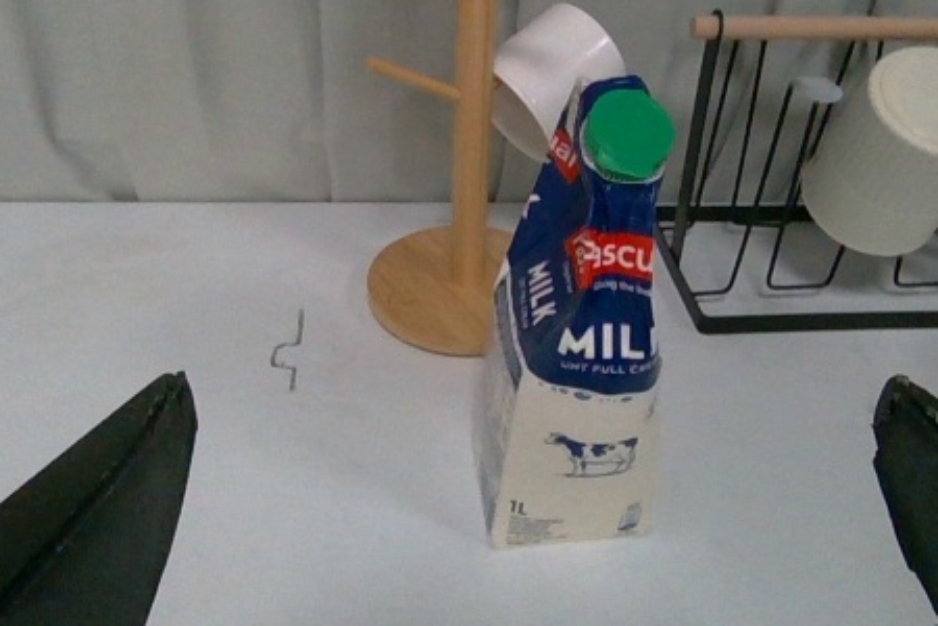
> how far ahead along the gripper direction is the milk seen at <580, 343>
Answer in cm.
15.8
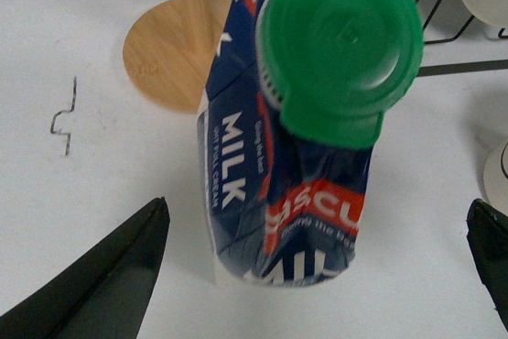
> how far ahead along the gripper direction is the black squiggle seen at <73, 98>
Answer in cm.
18.4
